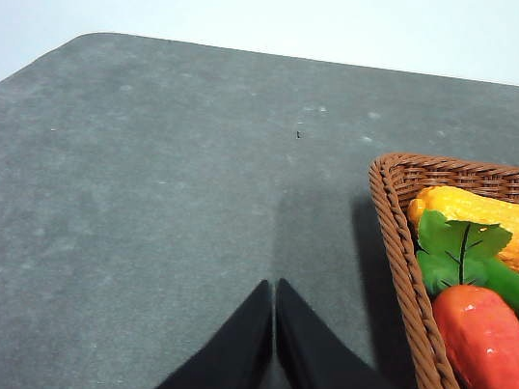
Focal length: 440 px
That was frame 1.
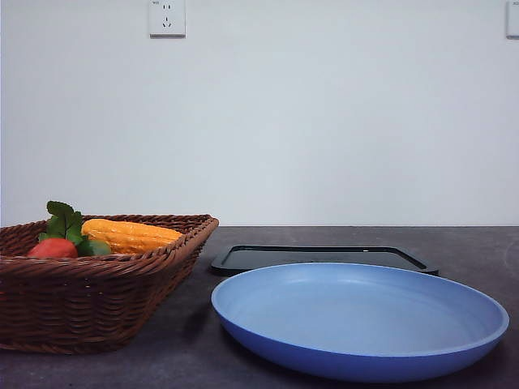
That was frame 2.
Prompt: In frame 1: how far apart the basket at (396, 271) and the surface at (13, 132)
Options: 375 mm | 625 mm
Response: 375 mm

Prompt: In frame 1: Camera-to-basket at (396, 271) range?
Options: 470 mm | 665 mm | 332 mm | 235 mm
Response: 235 mm

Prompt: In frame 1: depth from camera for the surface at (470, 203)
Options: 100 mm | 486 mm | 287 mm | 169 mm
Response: 287 mm

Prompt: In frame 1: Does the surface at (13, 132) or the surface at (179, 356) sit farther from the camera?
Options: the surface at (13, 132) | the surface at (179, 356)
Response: the surface at (13, 132)

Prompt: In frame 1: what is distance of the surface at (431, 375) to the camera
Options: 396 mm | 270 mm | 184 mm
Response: 184 mm

